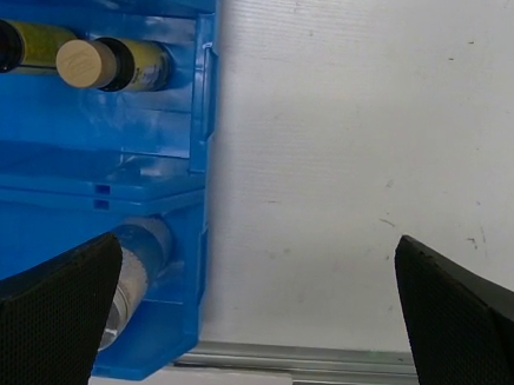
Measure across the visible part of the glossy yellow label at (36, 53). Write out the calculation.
Physical size ≈ 3.7 cm
Edge pixels: (34, 73), (41, 25)
Size in pixels = sqrt((41 - 34)^2 + (73 - 25)^2) = 49 px
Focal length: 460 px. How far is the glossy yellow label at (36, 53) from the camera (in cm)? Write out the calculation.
Distance = focal length * physical size / size in pixels = 460 * 3.7 / 49 = 34.7 cm
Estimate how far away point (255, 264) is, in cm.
46.2
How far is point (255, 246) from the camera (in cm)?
45.8
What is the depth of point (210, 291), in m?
0.47
